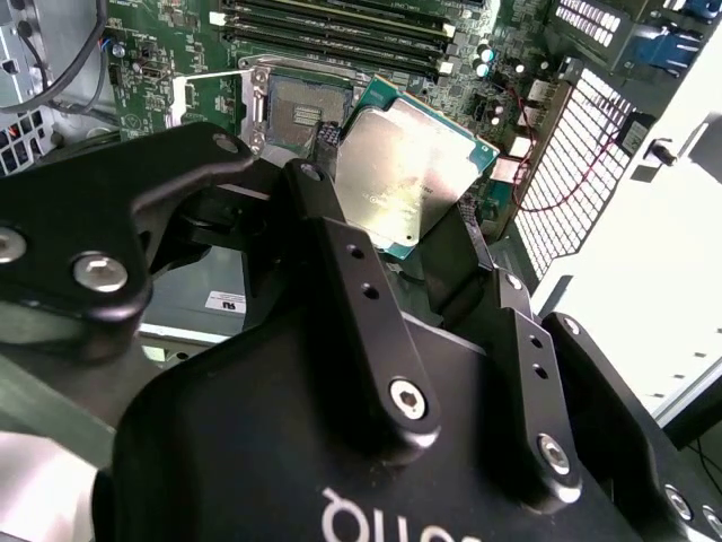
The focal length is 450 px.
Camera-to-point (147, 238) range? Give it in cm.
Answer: 8.7 centimeters
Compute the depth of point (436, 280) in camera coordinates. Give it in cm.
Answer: 15.2 centimeters
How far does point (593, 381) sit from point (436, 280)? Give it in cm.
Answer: 5.8 centimeters
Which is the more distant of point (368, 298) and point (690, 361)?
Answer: point (690, 361)
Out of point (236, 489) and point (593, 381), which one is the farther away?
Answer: point (593, 381)
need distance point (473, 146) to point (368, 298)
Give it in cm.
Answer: 8.2 centimeters
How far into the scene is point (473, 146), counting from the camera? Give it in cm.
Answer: 14.1 centimeters
